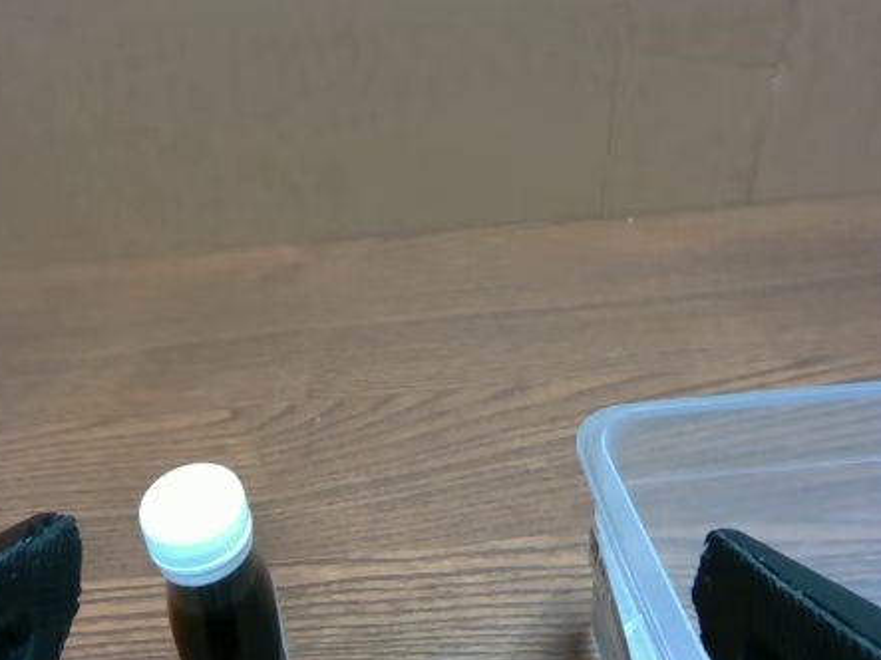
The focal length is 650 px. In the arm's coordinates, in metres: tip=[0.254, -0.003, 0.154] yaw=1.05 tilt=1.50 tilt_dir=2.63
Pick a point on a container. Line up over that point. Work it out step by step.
Container: at (864, 472)
Where the gripper would land: below the image
Gap right in the image ≈ 0.171 m
Gap up in the image ≈ 0.112 m
Image right, in the arm's axes = (cos(yaw), sin(yaw)) = (cos(1.05), sin(1.05)) = (0.498, 0.867)
Image up, in the arm's axes = (-sin(yaw), cos(yaw)) = (-0.867, 0.498)
Move = gap right × image right + gap up × image up = 0.171 × (0.498, 0.867) + 0.112 × (-0.867, 0.498) = (-0.012, 0.204) m
Goal = tip + move = (0.254, -0.003) + (-0.012, 0.204) = (0.242, 0.201) m
Distance to move = √((-0.012)² + 0.204²) = 0.204 m
Lined up already (within 0.02 m)? 0.204 ≥ 0.02, so no
